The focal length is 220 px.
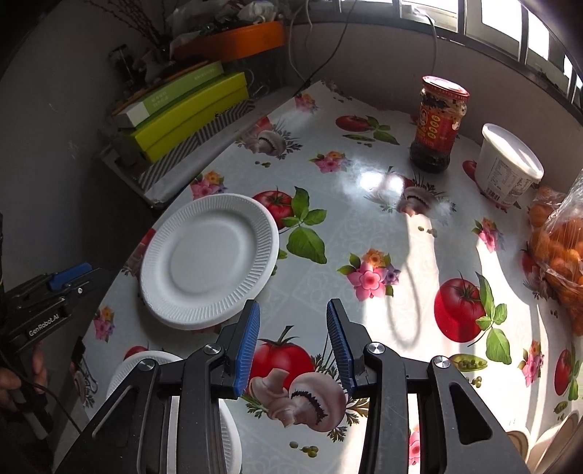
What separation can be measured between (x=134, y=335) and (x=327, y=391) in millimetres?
227

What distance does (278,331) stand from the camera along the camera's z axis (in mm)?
194

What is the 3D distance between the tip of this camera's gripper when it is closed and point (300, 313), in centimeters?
7.6

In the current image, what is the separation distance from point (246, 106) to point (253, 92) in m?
0.06

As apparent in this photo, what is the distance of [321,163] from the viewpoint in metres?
0.30

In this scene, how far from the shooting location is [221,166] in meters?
0.31

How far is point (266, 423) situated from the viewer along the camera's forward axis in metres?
0.15

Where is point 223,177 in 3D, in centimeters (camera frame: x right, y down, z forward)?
(-10.0, -10.4, 30.9)

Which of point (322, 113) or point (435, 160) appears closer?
point (435, 160)

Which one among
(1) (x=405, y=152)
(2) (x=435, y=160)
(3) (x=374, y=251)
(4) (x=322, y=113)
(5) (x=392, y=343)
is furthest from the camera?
(4) (x=322, y=113)

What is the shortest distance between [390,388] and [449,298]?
0.18 metres

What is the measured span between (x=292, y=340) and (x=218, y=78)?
51.7cm

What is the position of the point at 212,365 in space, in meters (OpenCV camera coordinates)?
(-0.026, 0.039, 0.065)

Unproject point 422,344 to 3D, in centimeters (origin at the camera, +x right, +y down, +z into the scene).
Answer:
(11.9, 8.7, 16.4)

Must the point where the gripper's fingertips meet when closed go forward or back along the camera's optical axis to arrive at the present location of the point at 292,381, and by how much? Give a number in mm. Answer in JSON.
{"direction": "forward", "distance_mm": 39}

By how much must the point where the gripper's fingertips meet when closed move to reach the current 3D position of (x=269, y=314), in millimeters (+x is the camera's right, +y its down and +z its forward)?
(-21, 26, 75)

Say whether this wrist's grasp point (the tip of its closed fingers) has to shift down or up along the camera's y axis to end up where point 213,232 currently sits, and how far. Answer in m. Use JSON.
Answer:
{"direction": "up", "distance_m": 0.055}

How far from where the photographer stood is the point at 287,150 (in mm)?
334

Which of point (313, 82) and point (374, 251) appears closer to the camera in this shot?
point (374, 251)

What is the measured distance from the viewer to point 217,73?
0.37 m

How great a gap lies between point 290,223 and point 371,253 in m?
0.10

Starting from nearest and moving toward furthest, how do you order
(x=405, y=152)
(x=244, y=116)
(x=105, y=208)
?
(x=405, y=152) → (x=244, y=116) → (x=105, y=208)

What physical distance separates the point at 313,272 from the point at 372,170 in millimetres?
173

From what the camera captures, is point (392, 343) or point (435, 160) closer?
point (392, 343)

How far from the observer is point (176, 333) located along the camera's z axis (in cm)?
20.5

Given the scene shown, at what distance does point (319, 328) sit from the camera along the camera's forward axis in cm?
19.0

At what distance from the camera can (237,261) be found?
0.767ft
